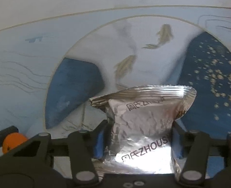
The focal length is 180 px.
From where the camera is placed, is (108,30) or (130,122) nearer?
(130,122)

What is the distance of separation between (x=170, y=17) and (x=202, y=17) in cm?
4.9

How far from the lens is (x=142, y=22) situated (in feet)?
0.77

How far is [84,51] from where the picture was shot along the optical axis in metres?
0.23

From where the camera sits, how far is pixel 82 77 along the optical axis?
0.699ft

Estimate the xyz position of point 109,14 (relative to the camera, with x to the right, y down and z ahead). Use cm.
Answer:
(-1.1, -11.8, 25.1)

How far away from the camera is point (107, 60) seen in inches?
8.56

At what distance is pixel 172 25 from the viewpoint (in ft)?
0.74

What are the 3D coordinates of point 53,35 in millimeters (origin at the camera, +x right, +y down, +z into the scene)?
(-95, -84, 250)

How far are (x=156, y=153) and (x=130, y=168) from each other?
0.067 feet

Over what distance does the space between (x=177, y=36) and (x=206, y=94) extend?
8.5cm

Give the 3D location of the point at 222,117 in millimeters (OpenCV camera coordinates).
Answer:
(114, 27, 168)

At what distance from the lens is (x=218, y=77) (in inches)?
7.37

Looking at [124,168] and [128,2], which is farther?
[128,2]

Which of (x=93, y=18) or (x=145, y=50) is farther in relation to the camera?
(x=93, y=18)

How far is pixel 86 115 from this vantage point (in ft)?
0.64

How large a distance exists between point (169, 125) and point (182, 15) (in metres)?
0.18

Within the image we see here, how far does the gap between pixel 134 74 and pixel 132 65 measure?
0.037ft

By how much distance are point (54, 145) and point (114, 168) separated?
0.05 m

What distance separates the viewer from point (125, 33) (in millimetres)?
231

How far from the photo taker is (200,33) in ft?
0.70

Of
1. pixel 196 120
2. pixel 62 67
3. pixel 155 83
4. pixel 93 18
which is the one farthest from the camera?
pixel 93 18

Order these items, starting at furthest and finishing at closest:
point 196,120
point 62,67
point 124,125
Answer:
point 62,67 → point 196,120 → point 124,125
